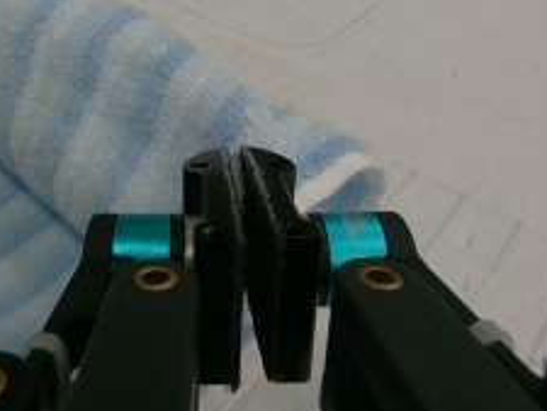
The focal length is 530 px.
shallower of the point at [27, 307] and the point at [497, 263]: the point at [27, 307]
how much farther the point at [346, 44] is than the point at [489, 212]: 6.5 cm
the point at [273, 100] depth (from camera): 23.3 cm
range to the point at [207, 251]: 7.6 cm
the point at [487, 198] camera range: 20.9 cm
